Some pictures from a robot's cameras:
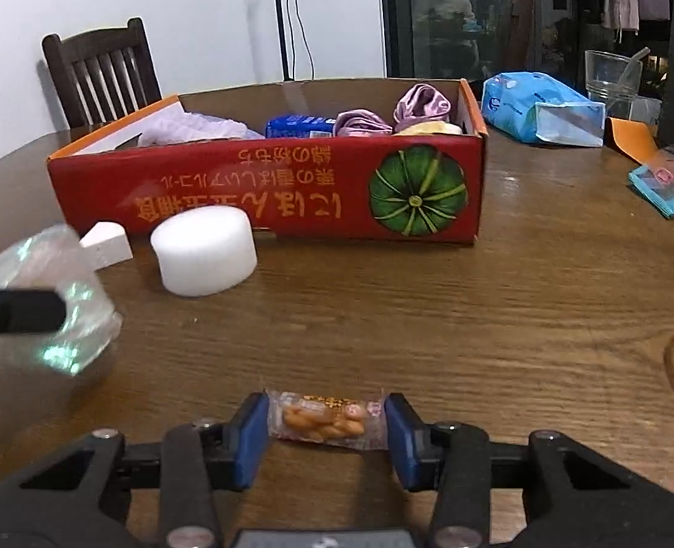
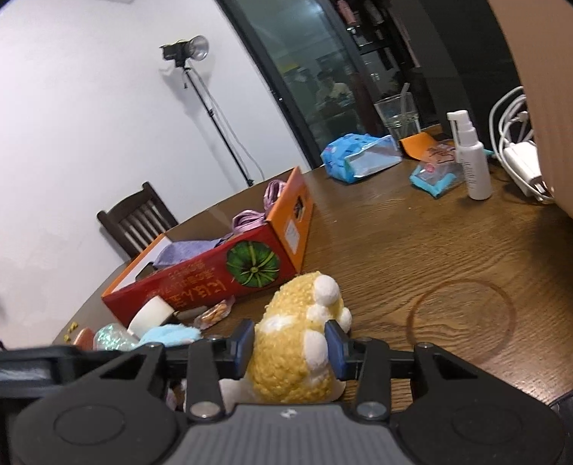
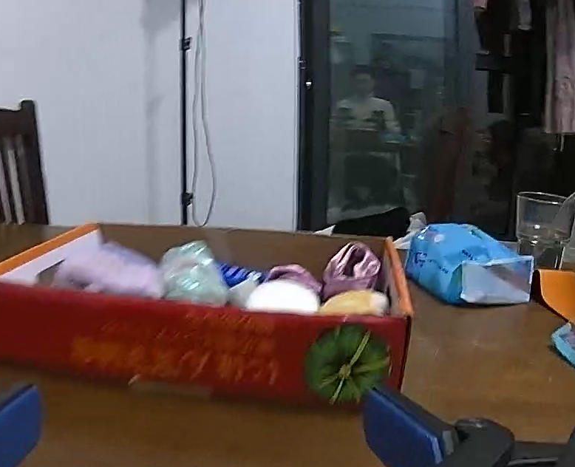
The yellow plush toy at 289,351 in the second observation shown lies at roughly one hundred eighteen millimetres from the camera.
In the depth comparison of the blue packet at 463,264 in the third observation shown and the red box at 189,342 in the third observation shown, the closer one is the red box.
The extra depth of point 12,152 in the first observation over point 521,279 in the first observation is five hundred forty-one millimetres.
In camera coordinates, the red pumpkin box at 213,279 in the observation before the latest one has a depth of three hundred three millimetres.
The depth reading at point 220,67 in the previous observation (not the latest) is one thousand six hundred ninety-six millimetres.
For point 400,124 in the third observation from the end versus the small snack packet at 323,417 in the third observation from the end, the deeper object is point 400,124 in the third observation from the end.
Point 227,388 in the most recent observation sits three hundred fifty-seven millimetres from the camera.
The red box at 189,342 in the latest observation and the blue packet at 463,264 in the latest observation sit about three hundred twenty-seven millimetres from each other.
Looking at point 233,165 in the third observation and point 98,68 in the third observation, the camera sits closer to point 98,68 in the third observation.
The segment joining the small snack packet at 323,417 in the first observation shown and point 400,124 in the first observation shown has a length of three hundred eleven millimetres.
